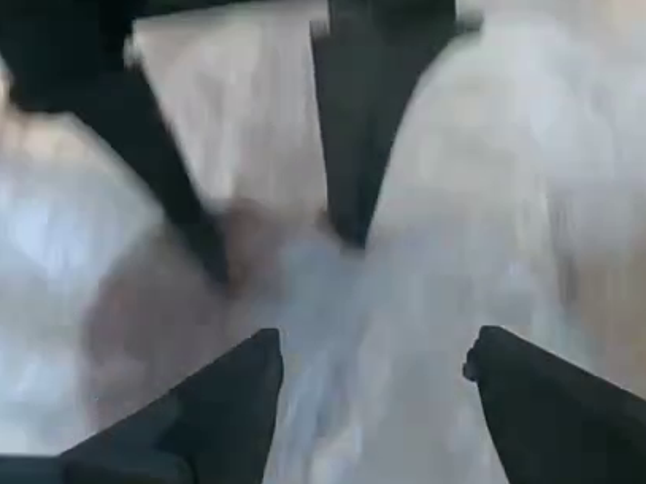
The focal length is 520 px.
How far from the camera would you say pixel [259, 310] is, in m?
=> 0.252 m
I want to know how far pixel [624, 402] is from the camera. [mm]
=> 70 mm
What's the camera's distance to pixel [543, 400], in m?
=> 0.077 m
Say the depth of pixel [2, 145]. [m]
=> 0.275 m
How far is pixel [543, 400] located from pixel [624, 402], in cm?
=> 1.1 cm
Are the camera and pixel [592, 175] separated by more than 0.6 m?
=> no
